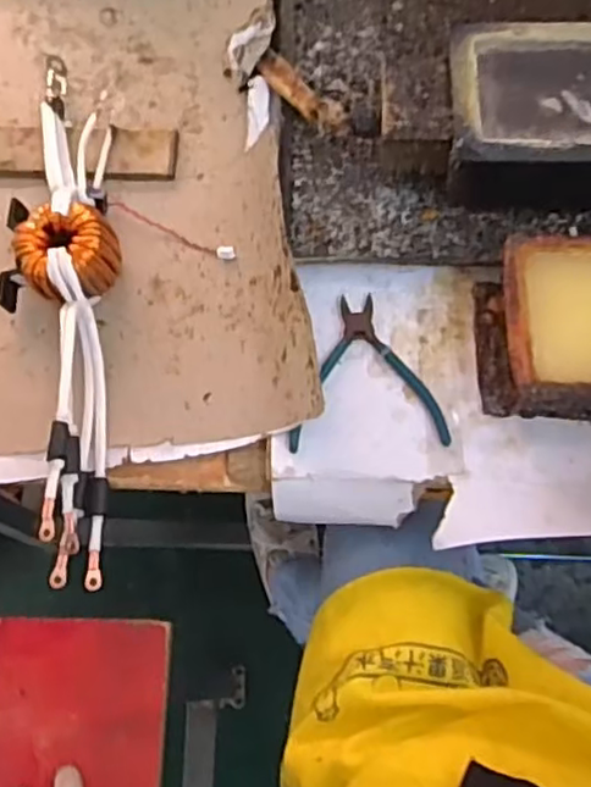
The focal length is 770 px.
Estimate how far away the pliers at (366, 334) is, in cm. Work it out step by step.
Edges: (287, 437), (452, 437)
True size parallel to the image plane ≈ 13.7 cm
Size in the image = 452 − 287 = 165 px
Depth = focal length × true size / size in the image = 770 × 13.7 / 165 = 63.9 cm
